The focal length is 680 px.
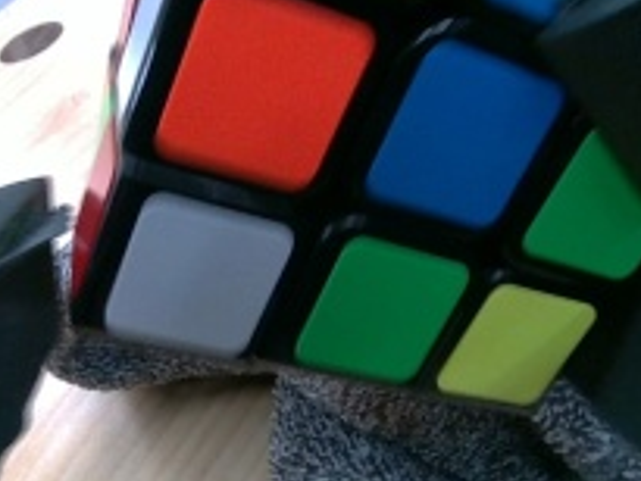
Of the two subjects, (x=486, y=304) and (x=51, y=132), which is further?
(x=51, y=132)

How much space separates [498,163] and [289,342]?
0.129ft

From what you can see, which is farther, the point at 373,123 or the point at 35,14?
the point at 35,14

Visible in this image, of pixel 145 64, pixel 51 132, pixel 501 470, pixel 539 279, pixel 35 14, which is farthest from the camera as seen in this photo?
pixel 35 14

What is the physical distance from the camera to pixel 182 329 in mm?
98

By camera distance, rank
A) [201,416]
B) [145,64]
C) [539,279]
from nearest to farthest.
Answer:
[145,64]
[539,279]
[201,416]

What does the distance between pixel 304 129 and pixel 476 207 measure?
0.03 meters

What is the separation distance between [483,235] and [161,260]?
0.149 ft

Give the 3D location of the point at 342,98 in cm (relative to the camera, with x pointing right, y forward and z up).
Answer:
(0.3, 8.5, 1.8)

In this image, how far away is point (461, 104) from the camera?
8.9 cm

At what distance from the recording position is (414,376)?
0.11 metres

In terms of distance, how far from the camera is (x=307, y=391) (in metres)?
0.17

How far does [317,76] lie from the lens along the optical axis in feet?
0.27

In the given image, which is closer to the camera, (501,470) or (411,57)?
(411,57)

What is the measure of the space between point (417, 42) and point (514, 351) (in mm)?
50

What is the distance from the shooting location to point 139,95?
8.1cm

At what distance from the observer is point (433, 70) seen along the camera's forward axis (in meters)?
0.09

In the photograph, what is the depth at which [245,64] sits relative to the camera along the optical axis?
0.08 meters

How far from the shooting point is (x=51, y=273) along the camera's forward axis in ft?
0.29

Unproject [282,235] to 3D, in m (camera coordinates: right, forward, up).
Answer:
(-0.005, 0.093, 0.001)

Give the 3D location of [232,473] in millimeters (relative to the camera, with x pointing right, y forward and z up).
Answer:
(-25, 191, -65)

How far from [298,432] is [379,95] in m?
0.10
